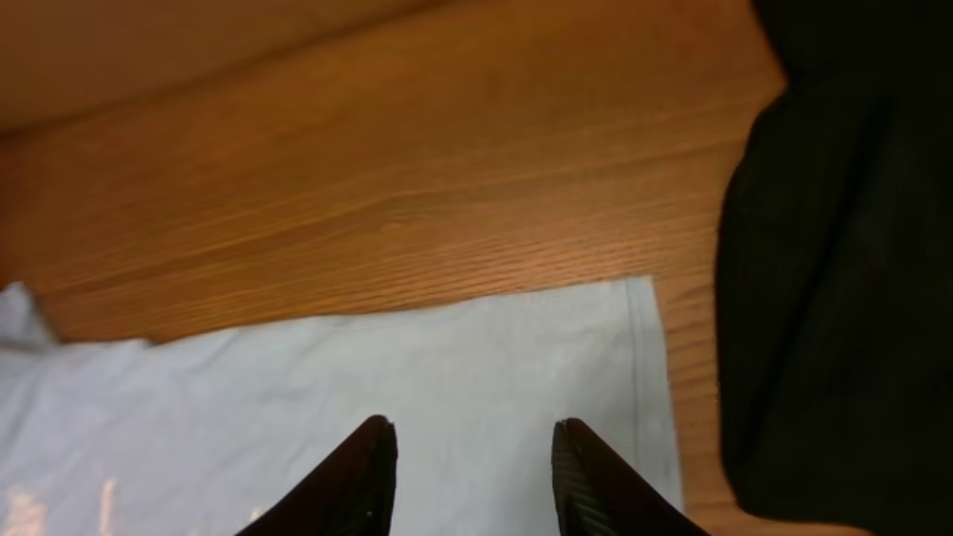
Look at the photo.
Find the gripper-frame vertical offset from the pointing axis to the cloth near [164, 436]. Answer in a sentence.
The gripper should go 7.4 inches down.
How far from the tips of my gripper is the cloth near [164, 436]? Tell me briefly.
13.9 inches, roughly.
